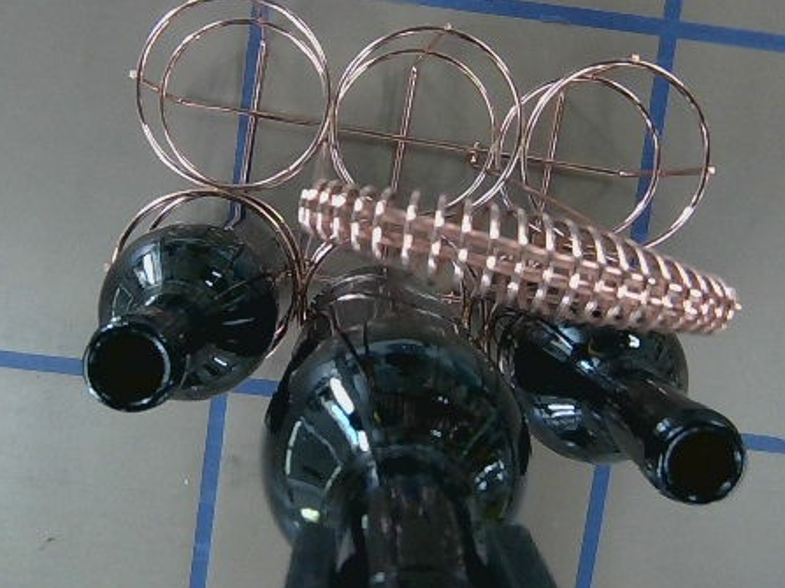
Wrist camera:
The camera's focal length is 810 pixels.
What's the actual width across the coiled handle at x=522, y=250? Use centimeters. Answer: 1.8 cm
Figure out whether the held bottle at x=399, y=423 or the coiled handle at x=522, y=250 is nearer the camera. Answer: the coiled handle
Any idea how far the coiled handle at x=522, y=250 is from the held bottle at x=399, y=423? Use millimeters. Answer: 58 mm
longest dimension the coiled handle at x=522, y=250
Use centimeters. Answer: 9.3 cm
